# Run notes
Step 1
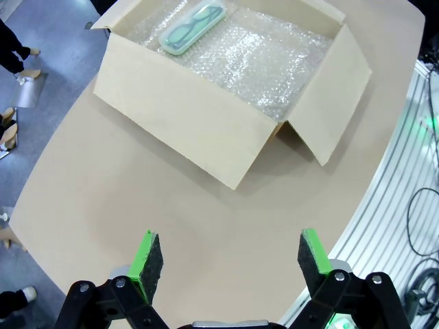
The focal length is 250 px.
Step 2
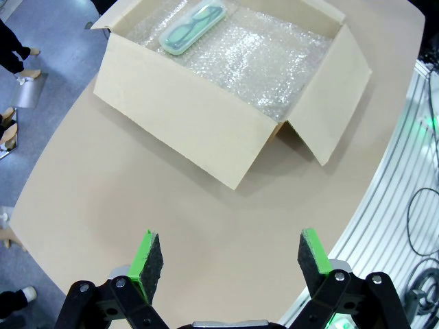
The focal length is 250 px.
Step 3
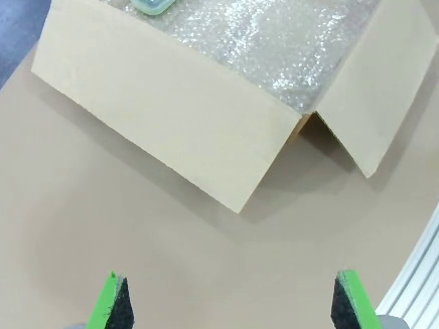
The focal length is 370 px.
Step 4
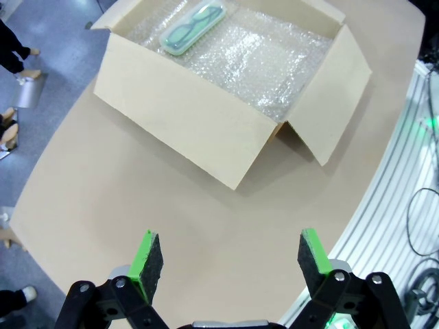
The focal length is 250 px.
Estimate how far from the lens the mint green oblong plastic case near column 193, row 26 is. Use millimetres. The mint green oblong plastic case near column 193, row 26 sits 439 mm from the camera.
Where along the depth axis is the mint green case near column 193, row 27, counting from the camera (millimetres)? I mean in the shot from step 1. The mint green case near column 193, row 27 sits 444 mm from the camera.
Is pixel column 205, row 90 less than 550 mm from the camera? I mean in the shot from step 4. yes
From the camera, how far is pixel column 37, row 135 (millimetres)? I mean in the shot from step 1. Pixel column 37, row 135 sits 1447 mm from the camera.
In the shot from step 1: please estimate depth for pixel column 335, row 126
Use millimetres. From where the picture was taken, pixel column 335, row 126 is about 386 mm away.
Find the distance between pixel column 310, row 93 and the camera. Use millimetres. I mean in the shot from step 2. The camera is separated from pixel column 310, row 93 by 341 mm.
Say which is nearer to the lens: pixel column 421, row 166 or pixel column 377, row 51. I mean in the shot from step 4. From the camera's viewpoint, the closer of pixel column 421, row 166 and pixel column 377, row 51 is pixel column 377, row 51.
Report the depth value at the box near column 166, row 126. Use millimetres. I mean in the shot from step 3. The box near column 166, row 126 lies at roughly 397 mm from the camera.
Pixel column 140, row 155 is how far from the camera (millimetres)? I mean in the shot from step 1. As far as I can tell, pixel column 140, row 155 is 446 mm from the camera.
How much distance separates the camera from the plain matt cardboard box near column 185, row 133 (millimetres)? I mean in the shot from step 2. Looking through the camera, the plain matt cardboard box near column 185, row 133 is about 398 mm away.
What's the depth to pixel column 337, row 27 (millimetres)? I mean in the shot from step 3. Pixel column 337, row 27 sits 454 mm from the camera.
